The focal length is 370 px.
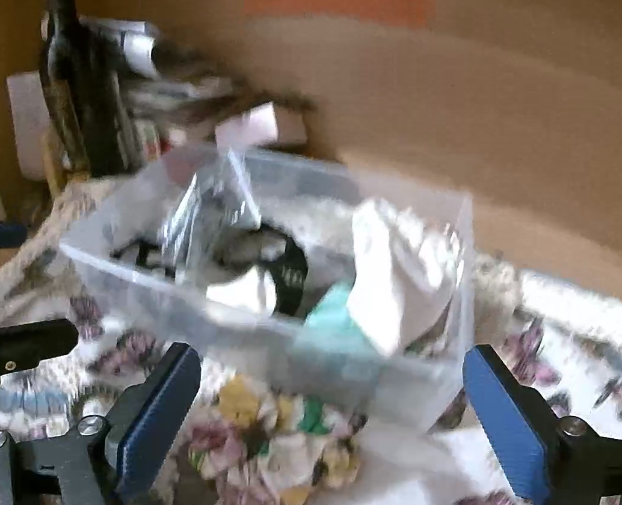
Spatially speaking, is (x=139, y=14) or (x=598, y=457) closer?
(x=598, y=457)

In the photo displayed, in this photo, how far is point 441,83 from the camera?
31.1cm

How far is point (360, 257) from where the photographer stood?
0.718 ft

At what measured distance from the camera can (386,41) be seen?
311 mm

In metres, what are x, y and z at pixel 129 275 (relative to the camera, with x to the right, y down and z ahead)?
(-0.104, 0.013, 0.195)

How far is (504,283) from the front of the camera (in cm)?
29.8

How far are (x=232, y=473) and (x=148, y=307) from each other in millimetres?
112

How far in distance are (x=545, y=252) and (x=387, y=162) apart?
20.1 cm

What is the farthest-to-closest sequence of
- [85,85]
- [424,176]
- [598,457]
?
[424,176] → [85,85] → [598,457]

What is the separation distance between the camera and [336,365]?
0.584 ft

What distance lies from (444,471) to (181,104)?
0.361 metres

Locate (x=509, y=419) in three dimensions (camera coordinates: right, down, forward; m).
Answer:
(0.048, 0.042, 0.075)

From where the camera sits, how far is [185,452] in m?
0.182

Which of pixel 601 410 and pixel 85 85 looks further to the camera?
pixel 85 85

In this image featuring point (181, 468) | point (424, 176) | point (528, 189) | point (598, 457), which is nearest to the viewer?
point (598, 457)

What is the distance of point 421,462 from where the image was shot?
0.185 m

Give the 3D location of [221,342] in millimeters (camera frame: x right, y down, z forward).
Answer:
(-52, 52, 208)

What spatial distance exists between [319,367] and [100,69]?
339mm

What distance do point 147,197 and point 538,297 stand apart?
0.347m

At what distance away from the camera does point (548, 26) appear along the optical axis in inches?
9.12

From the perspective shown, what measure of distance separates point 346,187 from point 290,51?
181mm

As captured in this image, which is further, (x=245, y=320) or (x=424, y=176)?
(x=424, y=176)

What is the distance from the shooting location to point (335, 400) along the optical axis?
209 mm
